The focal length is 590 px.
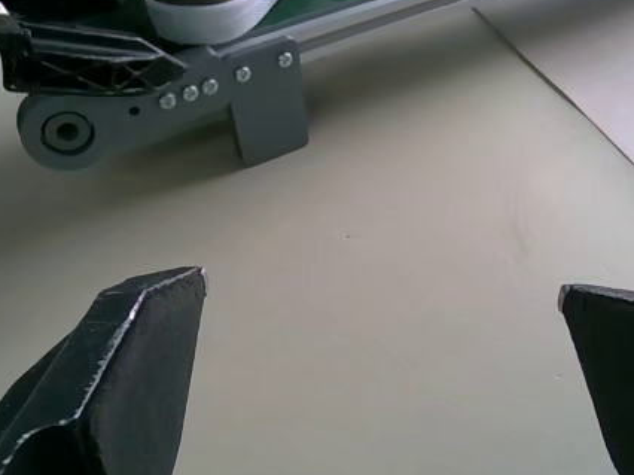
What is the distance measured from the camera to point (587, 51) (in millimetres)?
392

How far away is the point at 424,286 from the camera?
0.27 meters

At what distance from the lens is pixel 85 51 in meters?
0.25

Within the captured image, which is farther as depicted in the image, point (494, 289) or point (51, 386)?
point (494, 289)

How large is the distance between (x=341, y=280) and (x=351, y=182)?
0.07m

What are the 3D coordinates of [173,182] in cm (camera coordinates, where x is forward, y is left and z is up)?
(33.4, 7.9, 3.1)

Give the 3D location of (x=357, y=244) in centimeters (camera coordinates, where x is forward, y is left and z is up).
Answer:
(29.2, -2.1, -0.4)

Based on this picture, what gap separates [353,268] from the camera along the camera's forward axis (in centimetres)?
28.2

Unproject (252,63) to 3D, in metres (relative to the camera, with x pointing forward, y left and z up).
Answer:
(0.295, 0.031, 0.086)

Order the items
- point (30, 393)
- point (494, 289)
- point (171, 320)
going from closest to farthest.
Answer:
point (30, 393)
point (171, 320)
point (494, 289)

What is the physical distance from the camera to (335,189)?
1.050 feet

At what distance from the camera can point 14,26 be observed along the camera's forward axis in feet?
0.75

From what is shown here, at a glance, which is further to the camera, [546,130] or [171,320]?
[546,130]

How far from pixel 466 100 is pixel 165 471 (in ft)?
1.08

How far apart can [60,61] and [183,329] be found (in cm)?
19.4

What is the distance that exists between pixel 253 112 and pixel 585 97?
205mm

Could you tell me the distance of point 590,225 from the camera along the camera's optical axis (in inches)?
11.38

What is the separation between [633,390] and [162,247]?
0.826 ft

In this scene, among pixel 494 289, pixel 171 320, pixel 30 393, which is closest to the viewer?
pixel 30 393

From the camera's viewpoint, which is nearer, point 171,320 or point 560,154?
point 171,320

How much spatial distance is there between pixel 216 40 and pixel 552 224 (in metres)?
0.19

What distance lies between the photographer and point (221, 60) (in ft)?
0.94

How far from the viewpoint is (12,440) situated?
0.190ft
